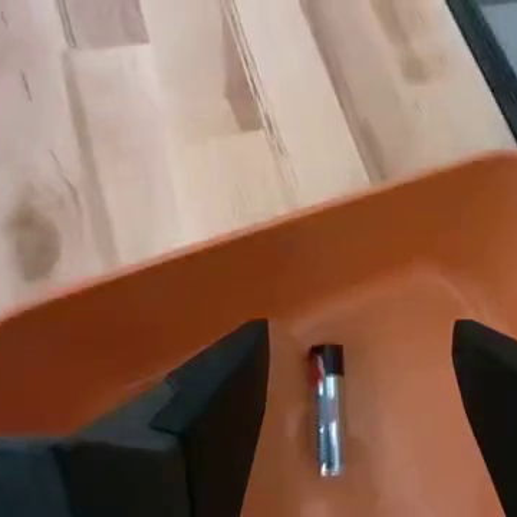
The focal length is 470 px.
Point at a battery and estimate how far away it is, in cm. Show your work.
Location: (328, 371)
Edges: (325, 344), (334, 476)
Apparent size = √((334 − 325)² + (476 − 344)²) = 132 px
True size ≈ 5.0 cm
Distance = focal length × true size ÷ apparent size = 470 × 5.0 ÷ 132 = 17.8 cm
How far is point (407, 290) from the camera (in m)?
0.214
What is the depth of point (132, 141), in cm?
21.7
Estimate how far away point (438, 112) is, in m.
0.257
